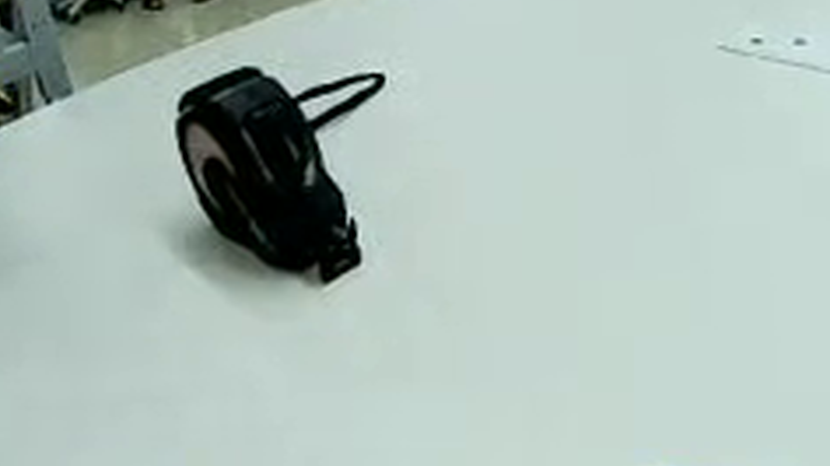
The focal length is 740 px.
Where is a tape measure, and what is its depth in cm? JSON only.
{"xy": [260, 166], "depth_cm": 32.6}
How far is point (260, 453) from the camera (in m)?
0.242
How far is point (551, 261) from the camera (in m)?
0.325
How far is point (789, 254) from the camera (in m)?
0.299
